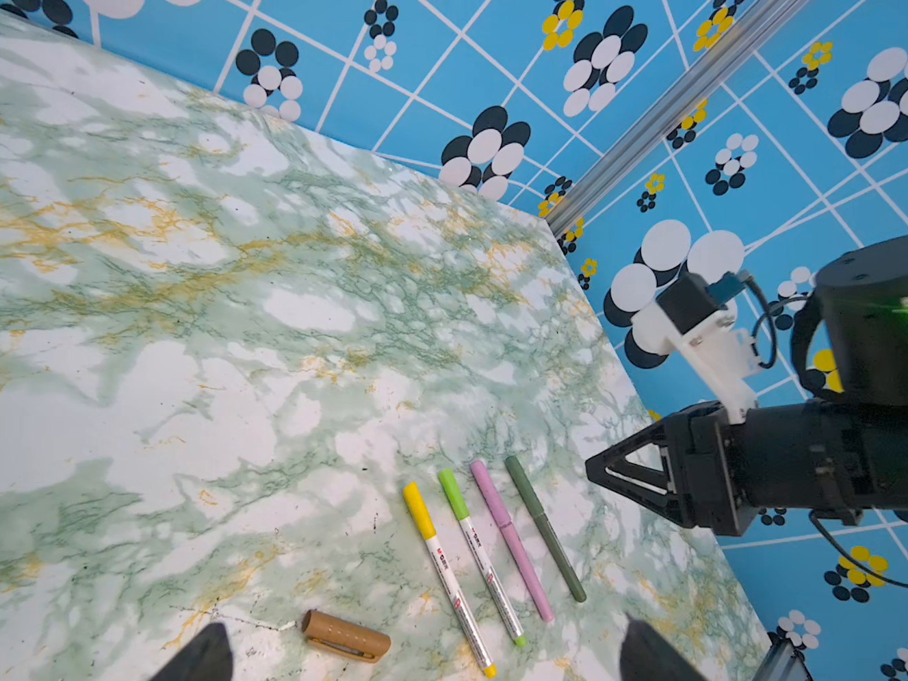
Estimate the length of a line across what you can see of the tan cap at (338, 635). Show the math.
Real size: about 5.7 cm
Edge pixels: (301, 622), (385, 652)
Size in pixels = sqrt((385 - 301)^2 + (652 - 622)^2) = 89 px
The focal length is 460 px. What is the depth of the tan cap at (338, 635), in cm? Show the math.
Depth = focal length * real size / size in pixels = 460 * 5.7 / 89 = 29.5 cm
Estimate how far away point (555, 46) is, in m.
0.603
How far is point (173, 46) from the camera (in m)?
0.445
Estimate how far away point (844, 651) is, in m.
0.599
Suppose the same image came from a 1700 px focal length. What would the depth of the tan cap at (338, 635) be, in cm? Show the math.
Depth = focal length * real size / size in pixels = 1700 * 5.7 / 89 = 108.9 cm
